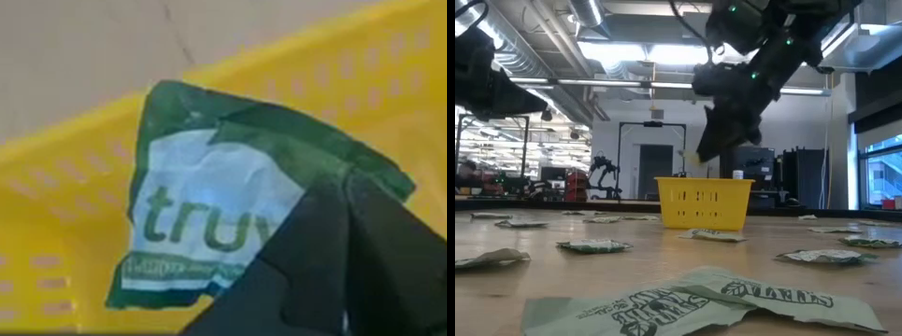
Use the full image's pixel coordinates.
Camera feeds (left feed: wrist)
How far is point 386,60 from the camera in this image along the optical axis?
16.0cm

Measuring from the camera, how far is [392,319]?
0.073 metres

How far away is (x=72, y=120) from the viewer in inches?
5.93

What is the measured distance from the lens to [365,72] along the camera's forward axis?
161 mm

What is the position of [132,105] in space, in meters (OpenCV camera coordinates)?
(-0.021, -0.015, 0.148)

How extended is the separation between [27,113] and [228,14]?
0.076 m

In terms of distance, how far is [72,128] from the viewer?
0.492ft

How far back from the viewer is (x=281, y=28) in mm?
207

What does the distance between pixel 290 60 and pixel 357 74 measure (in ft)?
0.080

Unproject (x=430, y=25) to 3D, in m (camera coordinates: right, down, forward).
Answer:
(0.052, -0.036, 0.151)

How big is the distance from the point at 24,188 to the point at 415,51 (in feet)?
0.351

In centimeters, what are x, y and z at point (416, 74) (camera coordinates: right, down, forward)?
(5.5, -2.6, 17.0)

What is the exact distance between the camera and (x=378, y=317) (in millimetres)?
78

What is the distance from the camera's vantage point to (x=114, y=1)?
221 mm

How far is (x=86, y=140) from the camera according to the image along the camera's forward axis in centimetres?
15.2
